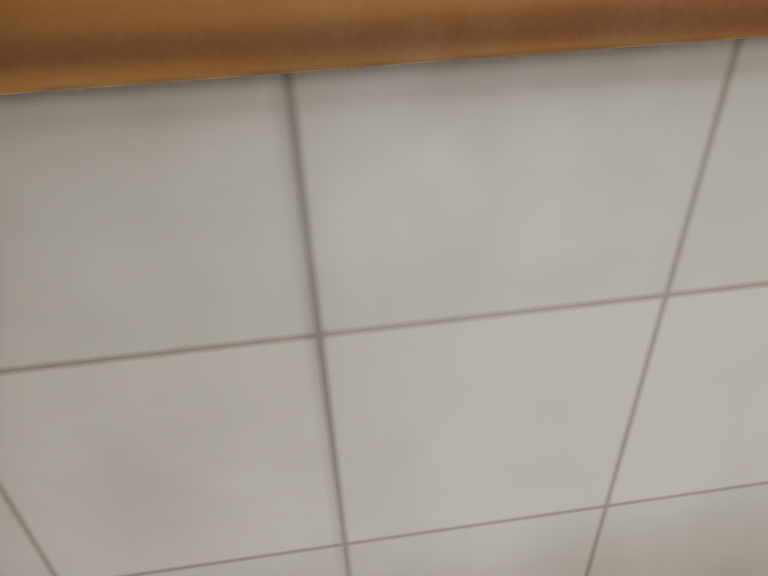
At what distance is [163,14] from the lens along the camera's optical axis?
0.223 meters

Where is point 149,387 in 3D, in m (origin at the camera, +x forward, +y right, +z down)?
(0.354, -0.131, 0.056)

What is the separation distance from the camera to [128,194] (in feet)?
0.938

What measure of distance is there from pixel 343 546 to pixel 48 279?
28.6cm

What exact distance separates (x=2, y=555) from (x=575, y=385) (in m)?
0.392

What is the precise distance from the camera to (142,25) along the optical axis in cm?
22.4

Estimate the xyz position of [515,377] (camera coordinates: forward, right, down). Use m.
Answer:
(0.390, 0.081, 0.055)

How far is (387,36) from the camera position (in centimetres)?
23.8

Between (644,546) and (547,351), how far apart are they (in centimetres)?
26.0

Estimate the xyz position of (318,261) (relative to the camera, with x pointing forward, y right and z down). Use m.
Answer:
(0.321, -0.033, -0.013)

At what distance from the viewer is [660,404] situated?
1.391 ft

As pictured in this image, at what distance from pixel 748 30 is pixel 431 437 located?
0.280 metres

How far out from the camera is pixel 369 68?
0.880ft

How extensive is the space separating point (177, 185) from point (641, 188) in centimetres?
22.7

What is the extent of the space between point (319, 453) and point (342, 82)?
23.7 centimetres

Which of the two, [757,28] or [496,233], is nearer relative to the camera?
[757,28]

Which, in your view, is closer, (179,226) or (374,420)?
(179,226)

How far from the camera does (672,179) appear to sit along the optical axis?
1.056 feet

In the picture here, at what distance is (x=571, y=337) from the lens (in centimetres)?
37.6

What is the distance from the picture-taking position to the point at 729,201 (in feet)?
1.098

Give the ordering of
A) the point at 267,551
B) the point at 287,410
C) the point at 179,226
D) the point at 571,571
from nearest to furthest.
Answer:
the point at 179,226
the point at 287,410
the point at 267,551
the point at 571,571

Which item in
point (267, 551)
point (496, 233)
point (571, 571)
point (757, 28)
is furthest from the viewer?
point (571, 571)
